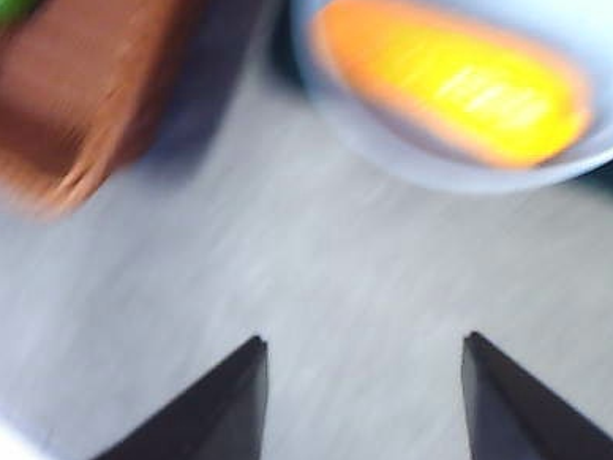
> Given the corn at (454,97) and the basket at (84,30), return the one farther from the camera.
The basket is further.
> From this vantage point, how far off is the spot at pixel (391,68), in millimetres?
Its depth is about 311 mm.
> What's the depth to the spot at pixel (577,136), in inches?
11.5 in.
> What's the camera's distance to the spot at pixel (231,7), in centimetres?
Roughly 41.4 cm.
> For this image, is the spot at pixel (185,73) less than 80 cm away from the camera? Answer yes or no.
yes
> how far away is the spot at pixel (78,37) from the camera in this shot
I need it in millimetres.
The camera is 460 mm from the spot at pixel (78,37).
